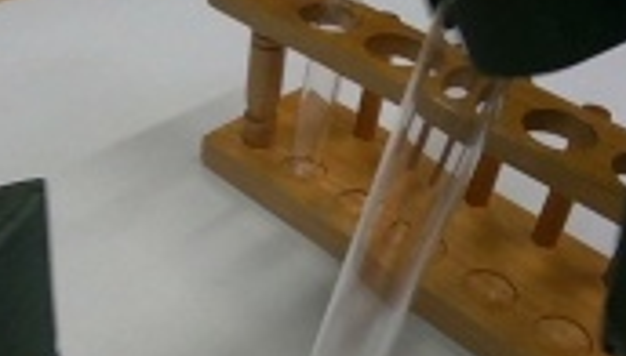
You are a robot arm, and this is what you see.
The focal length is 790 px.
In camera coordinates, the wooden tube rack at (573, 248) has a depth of 310 mm.
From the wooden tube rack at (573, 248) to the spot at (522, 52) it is 225 mm.
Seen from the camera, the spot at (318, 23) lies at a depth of 287 mm.
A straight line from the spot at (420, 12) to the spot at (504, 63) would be 387 mm long.
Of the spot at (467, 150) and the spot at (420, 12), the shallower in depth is the spot at (467, 150).
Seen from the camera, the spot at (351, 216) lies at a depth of 310 mm.
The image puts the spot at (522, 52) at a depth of 101 mm.
